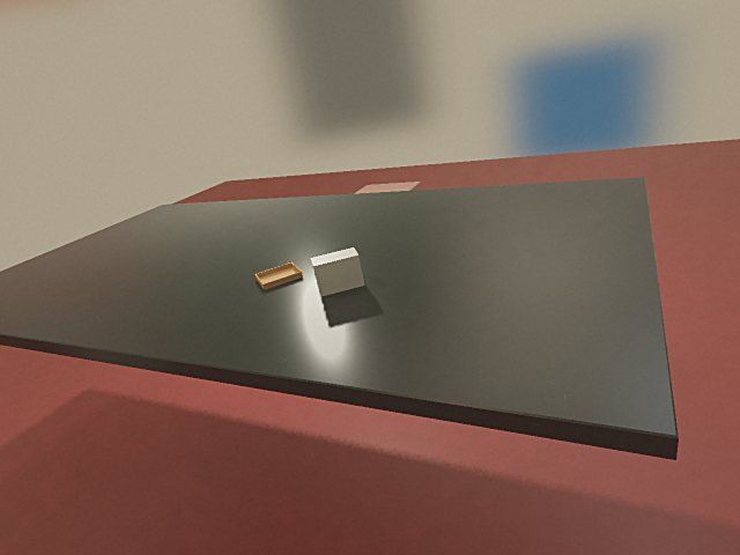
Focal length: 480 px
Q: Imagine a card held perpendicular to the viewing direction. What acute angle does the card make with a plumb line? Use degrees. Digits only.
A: 24
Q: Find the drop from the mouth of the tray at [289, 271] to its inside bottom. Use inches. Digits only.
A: 0.4
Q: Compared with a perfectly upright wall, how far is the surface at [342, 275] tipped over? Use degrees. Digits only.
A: 0
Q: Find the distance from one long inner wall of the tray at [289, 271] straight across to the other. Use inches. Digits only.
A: 2.5
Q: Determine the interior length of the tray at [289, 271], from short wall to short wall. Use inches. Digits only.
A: 3.0
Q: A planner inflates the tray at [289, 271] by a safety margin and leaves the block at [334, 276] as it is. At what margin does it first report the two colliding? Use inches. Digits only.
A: 2.9
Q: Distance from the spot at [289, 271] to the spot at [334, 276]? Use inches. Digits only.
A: 7.0
